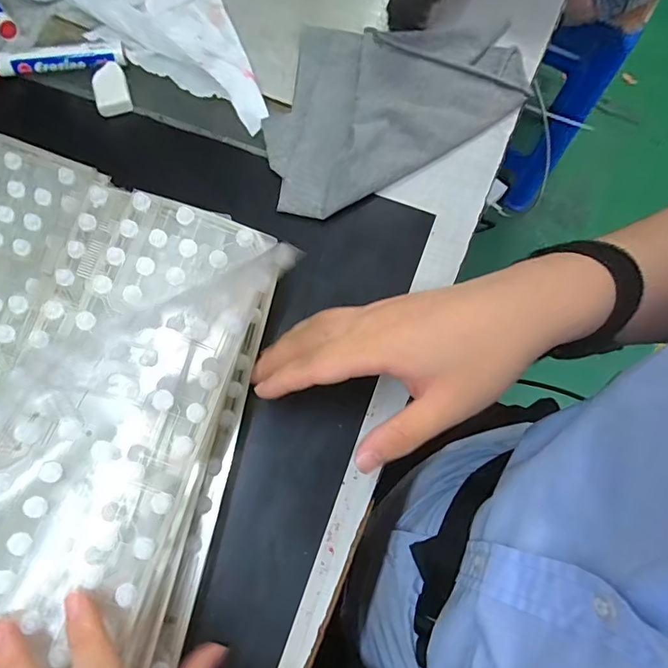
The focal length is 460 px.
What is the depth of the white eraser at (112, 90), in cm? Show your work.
Edge pixels: (107, 62), (119, 116)
True size ≈ 4.2 cm
Size in pixels = √((119 - 107)² + (116 - 62)²) = 55 px
Distance = focal length × true size / size in pixels = 460 × 4.2 / 55 = 35.1 cm
